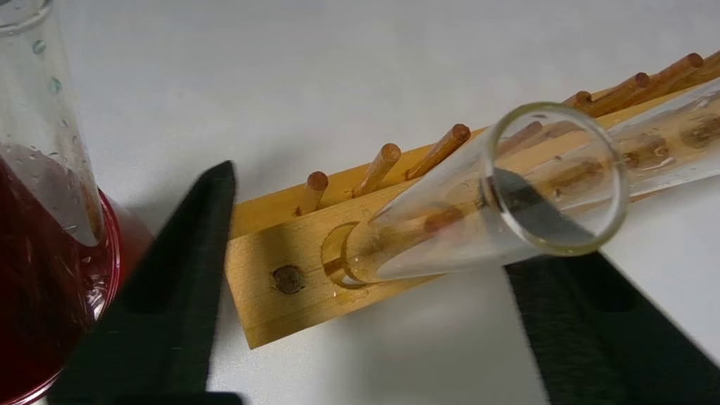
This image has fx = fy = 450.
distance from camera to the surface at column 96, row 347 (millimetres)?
Depth: 69 mm.
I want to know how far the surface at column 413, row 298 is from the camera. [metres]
About 0.235 m from the camera.
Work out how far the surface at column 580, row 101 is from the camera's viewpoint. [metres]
It's about 0.213 m away.
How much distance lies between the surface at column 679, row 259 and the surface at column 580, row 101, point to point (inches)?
Roughly 4.8 in in a straight line.
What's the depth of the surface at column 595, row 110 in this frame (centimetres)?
I'd say 21.1 cm.
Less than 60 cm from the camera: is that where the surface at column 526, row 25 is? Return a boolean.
true
